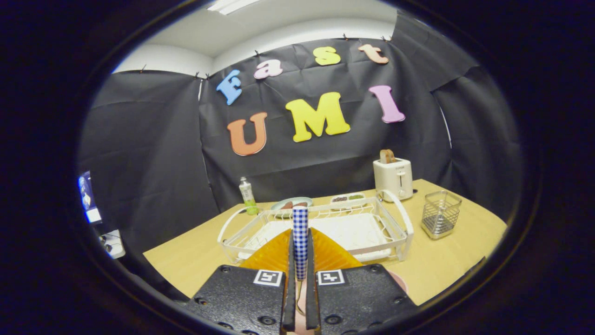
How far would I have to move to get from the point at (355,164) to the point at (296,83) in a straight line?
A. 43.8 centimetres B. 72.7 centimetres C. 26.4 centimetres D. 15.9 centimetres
B.
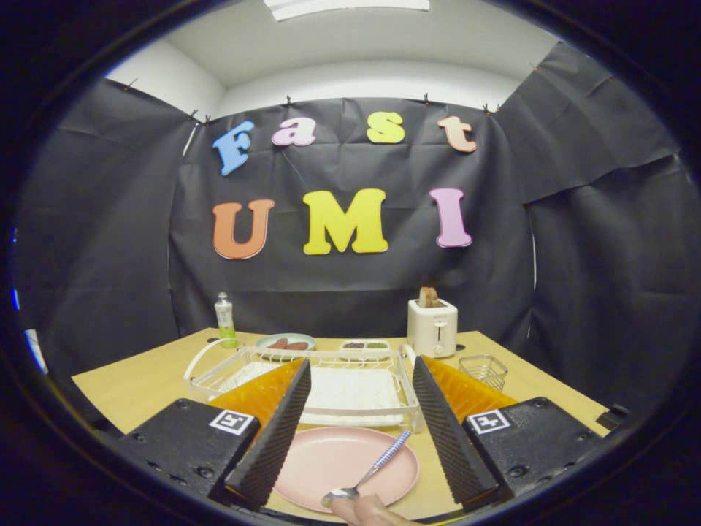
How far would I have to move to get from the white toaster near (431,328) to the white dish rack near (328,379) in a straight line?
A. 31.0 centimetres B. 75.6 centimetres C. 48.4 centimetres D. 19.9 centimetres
A.
